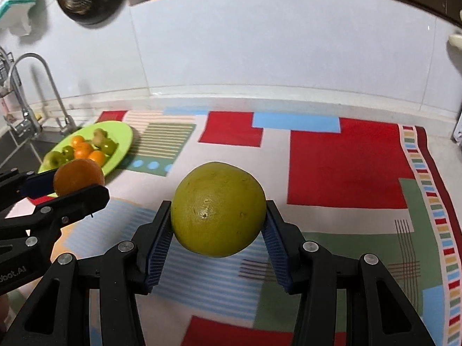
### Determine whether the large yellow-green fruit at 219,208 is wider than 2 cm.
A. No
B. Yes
B. Yes

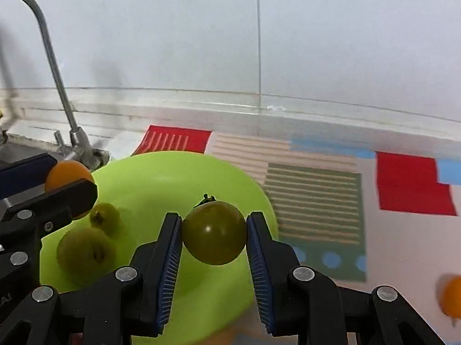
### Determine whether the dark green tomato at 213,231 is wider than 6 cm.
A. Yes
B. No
B. No

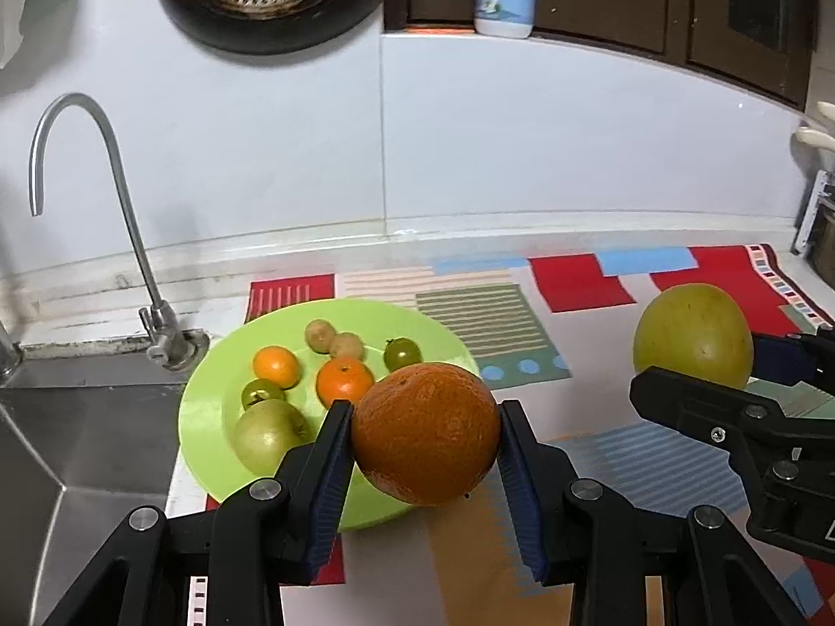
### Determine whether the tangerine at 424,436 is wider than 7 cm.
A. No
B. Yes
A. No

